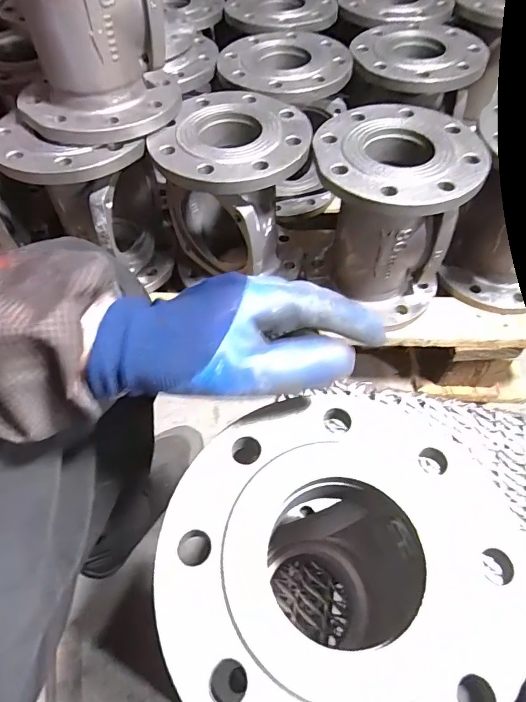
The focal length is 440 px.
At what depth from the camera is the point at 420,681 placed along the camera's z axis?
202mm

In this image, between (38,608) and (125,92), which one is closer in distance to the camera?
(38,608)

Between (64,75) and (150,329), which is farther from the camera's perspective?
(64,75)

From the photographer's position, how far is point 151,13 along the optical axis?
0.48 meters

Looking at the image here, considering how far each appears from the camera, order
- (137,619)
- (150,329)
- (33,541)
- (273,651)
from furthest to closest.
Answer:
1. (137,619)
2. (33,541)
3. (150,329)
4. (273,651)

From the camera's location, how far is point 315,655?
0.681 feet

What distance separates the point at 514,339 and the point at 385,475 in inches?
17.96

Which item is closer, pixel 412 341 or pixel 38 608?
pixel 38 608

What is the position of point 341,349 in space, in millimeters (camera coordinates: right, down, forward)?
(44, -1, 246)

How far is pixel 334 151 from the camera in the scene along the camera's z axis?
507 millimetres

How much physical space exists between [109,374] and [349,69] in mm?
589

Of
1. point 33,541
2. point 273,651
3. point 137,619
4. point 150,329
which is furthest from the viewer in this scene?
point 137,619

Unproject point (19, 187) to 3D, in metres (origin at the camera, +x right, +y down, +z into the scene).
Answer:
(-0.389, -0.261, 0.707)

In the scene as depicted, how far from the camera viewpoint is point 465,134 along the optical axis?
507mm

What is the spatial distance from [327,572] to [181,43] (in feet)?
2.37

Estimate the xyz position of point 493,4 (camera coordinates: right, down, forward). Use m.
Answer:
(0.371, -0.559, 0.714)

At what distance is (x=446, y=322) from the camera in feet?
2.06

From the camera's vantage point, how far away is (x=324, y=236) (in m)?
0.74

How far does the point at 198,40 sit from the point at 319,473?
2.285 ft

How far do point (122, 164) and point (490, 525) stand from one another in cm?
50.3

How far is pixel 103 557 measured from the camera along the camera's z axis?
1.876 feet

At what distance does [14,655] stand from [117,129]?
50.6cm

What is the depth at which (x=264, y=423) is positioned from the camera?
0.28 metres
